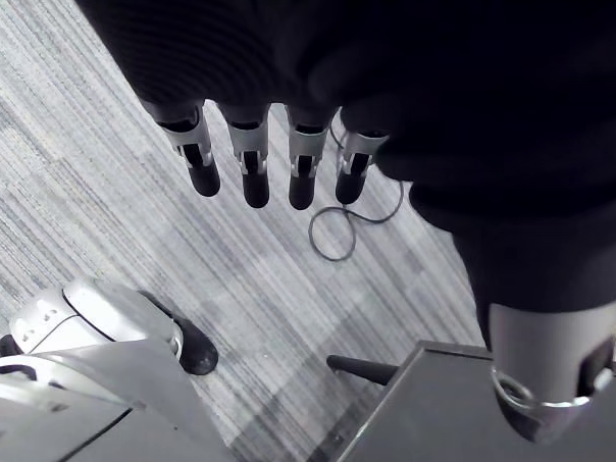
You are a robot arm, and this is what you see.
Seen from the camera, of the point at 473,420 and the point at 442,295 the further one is the point at 442,295.
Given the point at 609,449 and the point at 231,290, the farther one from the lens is the point at 231,290.
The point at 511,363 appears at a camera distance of 60 mm.
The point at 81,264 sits 534 mm from the camera.
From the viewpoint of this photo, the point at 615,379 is 225 mm away.
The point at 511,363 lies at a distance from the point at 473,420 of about 286 mm.
